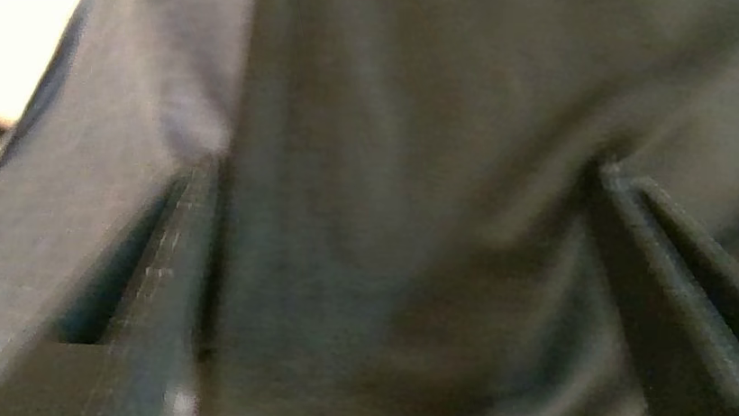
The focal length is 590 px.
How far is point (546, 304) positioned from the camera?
3.89 inches

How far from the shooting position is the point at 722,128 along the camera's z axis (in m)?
0.094

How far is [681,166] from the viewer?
0.095 metres

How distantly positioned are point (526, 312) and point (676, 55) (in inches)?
2.53

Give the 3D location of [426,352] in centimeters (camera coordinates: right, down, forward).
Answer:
(1.0, 2.5, 10.3)

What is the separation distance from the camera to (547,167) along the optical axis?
9.5cm

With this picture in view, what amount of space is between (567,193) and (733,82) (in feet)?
0.139

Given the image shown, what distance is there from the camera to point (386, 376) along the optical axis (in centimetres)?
10.3

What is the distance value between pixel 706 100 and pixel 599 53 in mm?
29

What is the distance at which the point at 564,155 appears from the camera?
9.6 cm

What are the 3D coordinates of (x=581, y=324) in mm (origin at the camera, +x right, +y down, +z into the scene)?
(35, 19, 99)

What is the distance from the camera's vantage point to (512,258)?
98mm

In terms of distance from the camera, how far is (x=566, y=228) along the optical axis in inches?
3.80

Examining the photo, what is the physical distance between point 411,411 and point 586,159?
0.052 m

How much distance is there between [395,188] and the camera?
0.093m

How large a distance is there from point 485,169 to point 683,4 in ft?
0.209

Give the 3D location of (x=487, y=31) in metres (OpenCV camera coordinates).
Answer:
(0.024, -0.036, 0.121)
